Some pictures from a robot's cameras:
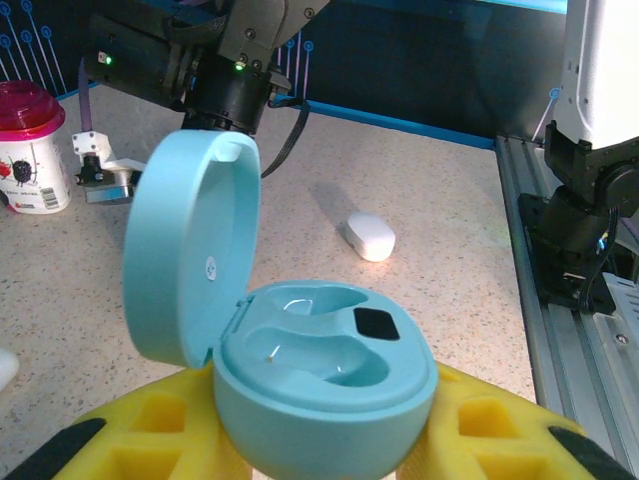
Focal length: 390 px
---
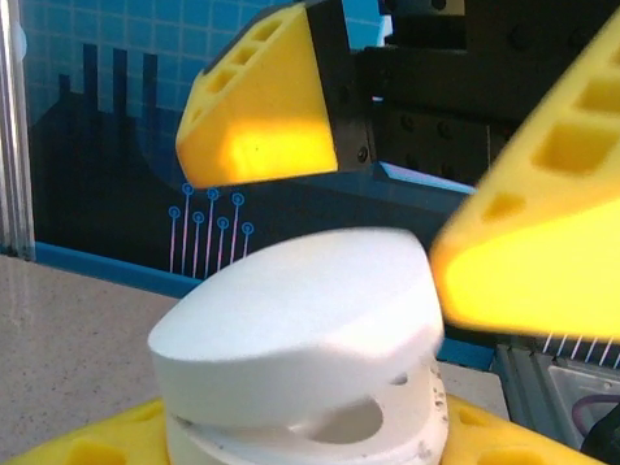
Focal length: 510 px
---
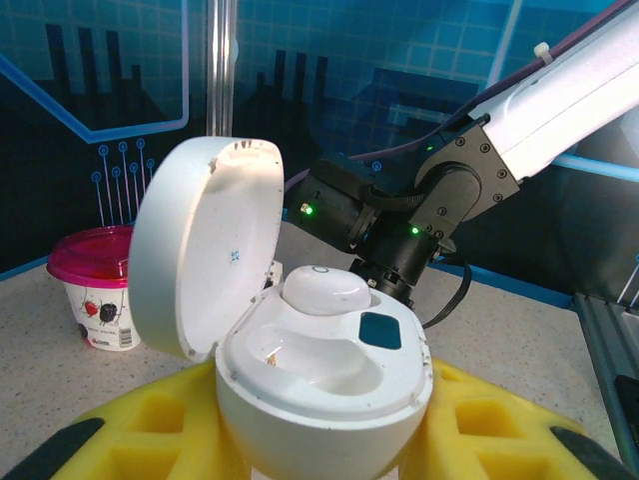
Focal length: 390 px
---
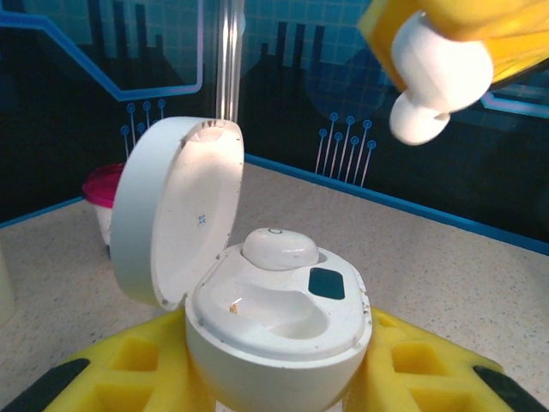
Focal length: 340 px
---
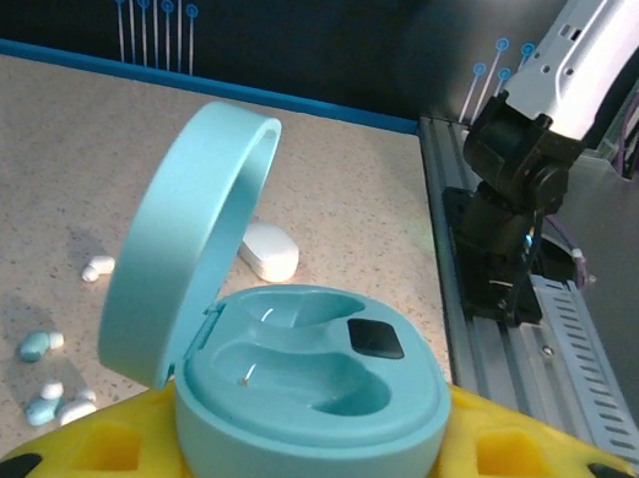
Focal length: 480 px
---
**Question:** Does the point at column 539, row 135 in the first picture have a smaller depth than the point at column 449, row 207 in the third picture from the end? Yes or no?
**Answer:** No

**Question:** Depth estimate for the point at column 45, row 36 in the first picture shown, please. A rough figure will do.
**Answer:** 24 inches

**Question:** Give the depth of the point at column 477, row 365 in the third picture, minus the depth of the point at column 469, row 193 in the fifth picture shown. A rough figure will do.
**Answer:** -4 inches

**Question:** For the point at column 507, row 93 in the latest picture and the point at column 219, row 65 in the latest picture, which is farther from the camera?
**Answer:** The point at column 219, row 65 in the latest picture

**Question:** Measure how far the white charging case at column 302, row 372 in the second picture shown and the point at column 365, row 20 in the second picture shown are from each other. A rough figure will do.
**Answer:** 23 inches

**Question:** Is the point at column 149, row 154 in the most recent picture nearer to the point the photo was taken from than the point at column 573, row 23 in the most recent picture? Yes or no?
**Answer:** No

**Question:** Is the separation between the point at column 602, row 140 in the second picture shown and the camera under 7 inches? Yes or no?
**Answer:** Yes

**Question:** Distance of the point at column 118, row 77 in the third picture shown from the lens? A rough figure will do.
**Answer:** 23 inches

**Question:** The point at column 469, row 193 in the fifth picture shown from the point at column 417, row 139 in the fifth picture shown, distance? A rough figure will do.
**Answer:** 6 inches

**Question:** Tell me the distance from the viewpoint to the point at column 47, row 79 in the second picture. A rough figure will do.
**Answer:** 27 inches

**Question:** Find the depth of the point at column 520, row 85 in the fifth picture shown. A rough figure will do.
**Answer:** 15 inches

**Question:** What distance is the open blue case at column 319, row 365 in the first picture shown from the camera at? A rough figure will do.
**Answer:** 3 inches

